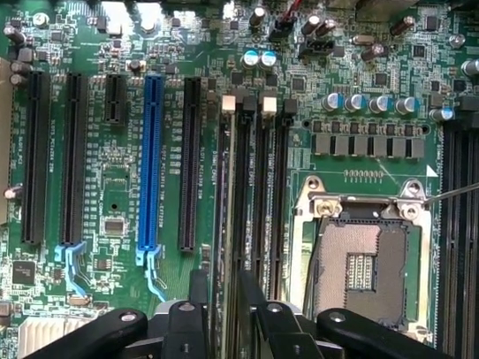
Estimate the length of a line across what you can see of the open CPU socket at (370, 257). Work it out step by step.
Real size ≈ 7.8 cm
Edges: (291, 256), (429, 259)
Size in pixels = sqrt((429 - 291)^2 + (259 - 256)^2) = 138 px
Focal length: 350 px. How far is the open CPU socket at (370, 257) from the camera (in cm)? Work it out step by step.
Depth = focal length * real size / size in pixels = 350 * 7.8 / 138 = 19.8 cm
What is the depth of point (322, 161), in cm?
19.0
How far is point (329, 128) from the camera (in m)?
0.191
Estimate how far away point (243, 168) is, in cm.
18.8
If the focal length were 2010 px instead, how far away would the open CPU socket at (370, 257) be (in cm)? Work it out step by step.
Depth = focal length * real size / size in pixels = 2010 * 7.8 / 138 = 113.6 cm
